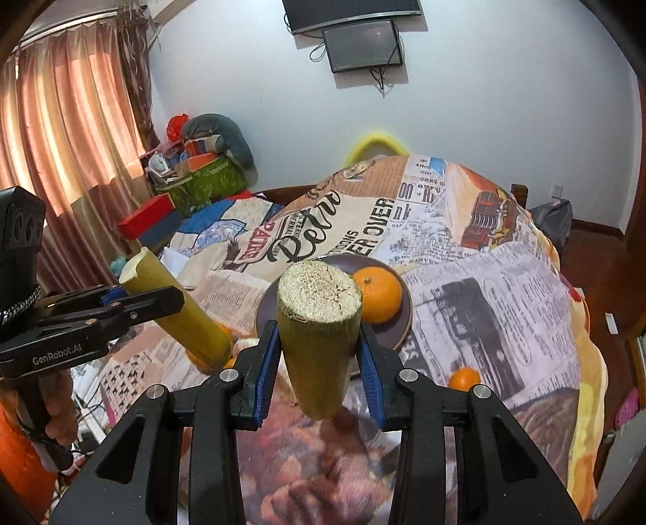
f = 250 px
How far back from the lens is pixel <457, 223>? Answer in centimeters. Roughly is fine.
~43cm
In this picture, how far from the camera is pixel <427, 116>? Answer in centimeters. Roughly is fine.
~111cm
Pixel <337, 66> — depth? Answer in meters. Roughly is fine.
~1.02m
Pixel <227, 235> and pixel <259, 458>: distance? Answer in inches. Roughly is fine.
~35in
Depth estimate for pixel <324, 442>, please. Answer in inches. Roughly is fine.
~7in
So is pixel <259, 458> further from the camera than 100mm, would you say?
yes
